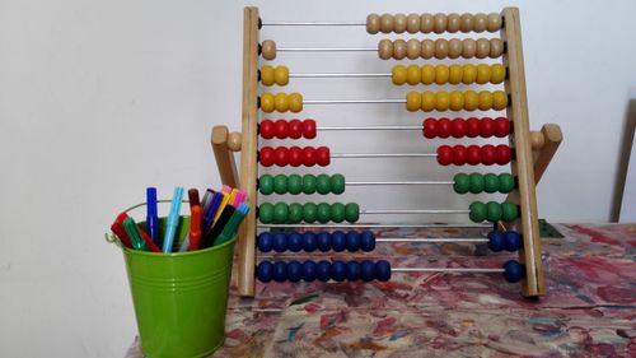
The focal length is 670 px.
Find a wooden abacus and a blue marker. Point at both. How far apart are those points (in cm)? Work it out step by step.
Wooden abacus: at (440, 49), depth ≈ 72.8 cm
Blue marker: at (173, 219), depth ≈ 57.5 cm
Offset in the image plane ≈ 31.0 cm
Depth offset = 72.8 − 57.5 = 15.3 cm
Straight-line distance = √(offset in the image plane² + depth offset²) = √(31.0² + 15.3²) = 34.6 cm
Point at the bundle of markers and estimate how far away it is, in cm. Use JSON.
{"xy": [201, 222], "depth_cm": 57.7}
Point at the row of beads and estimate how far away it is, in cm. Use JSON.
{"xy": [323, 270], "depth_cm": 68.5}
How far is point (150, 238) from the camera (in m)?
0.579
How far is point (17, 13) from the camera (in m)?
0.883
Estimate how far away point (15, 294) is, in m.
0.937
